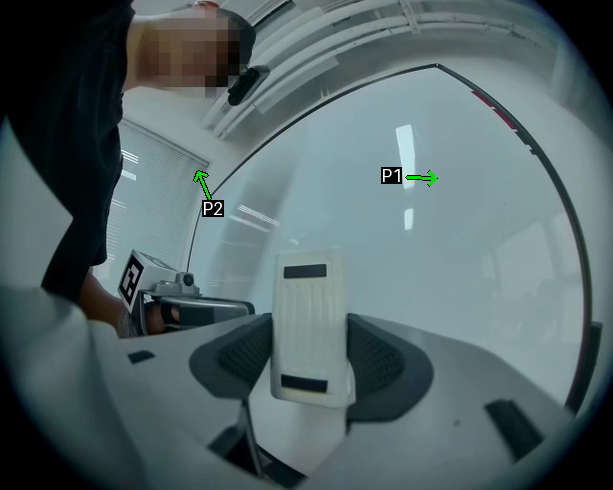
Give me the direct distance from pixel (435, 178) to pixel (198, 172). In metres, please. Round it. 1.60 m
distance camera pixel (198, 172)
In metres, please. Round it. 1.07 m
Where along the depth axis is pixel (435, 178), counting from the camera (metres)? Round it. 0.14 m
